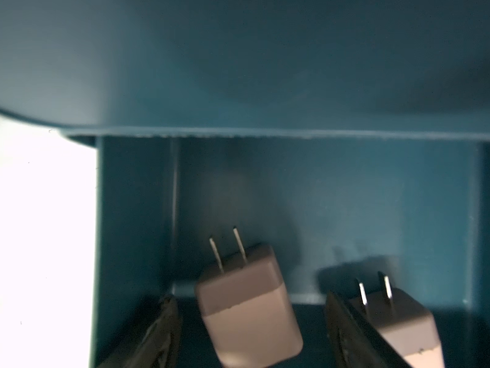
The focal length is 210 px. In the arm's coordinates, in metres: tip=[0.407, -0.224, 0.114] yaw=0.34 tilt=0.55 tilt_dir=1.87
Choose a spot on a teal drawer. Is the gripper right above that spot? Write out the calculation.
Teal drawer: at (326, 207)
Spot straight below the gripper: (246, 301)
Error right in the image ≈ 0.048 m
Error up in the image ≈ 0.040 m
Image right, in the arm's axes = (cos(yaw), sin(yaw)) = (cos(0.34), sin(0.34)) = (0.943, 0.333)
Image up, in the arm's axes = (-sin(yaw), cos(yaw)) = (-0.333, 0.943)
Move = error right × image right + error up × image up = 0.048 × (0.943, 0.333) + 0.040 × (-0.333, 0.943) = (0.032, 0.054) m
Goal = tip + move = (0.407, -0.224) + (0.032, 0.054) = (0.439, -0.170) m
Distance to move = √(0.032² + 0.054²) = 0.063 m
Lined up (within 0.02 m)? 0.063 ≥ 0.02, so no
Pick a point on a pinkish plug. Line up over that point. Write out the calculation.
Pinkish plug: at (246, 312)
Spot straight below the gripper: (246, 301)
Error right in the image ≈ 0.001 m
Error up in the image ≈ -0.004 m
Image right, in the arm's axes = (cos(yaw), sin(yaw)) = (cos(0.34), sin(0.34)) = (0.943, 0.333)
Image up, in the arm's axes = (-sin(yaw), cos(yaw)) = (-0.333, 0.943)
Move = error right × image right + error up × image up = 0.001 × (0.943, 0.333) + (-0.004) × (-0.333, 0.943) = (0.002, -0.003) m
Goal = tip + move = (0.407, -0.224) + (0.002, -0.003) = (0.409, -0.227) m
Distance to move = √(0.002² + (-0.003)²) = 0.004 m
Lined up before the move (within 0.02 m)? 0.004 < 0.02, so yes
